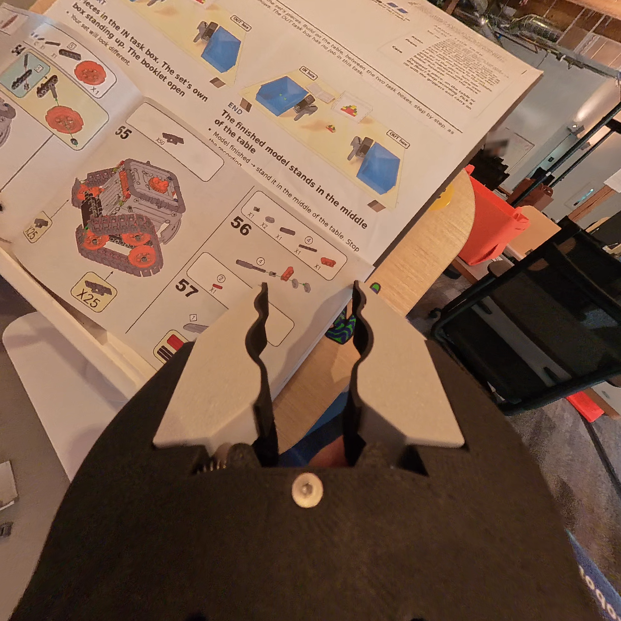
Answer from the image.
What is the distance between the camera and the spot at pixel (33, 258)? (in meters)
0.149 meters.
Tell me the distance from the viewpoint to the spot at pixel (318, 227). (in meters)
0.152 meters.
Is the camera more than 0.1 meters away from the spot at pixel (195, 99)?
Yes.
Quick check: how far is the spot at pixel (356, 285) from the spot at pixel (318, 227)? (in meters)
0.047 meters.
Work out how far the spot at pixel (122, 366) is from the camera's viewpoint. (in meters)
0.140 meters.
If you stretched a string from the spot at pixel (33, 258) straight to the spot at pixel (166, 125), how long would it be? (in meters)
0.111 meters.
Please tell me whether the spot at pixel (166, 125) or the spot at pixel (356, 285) is farther from the camera.
The spot at pixel (166, 125).
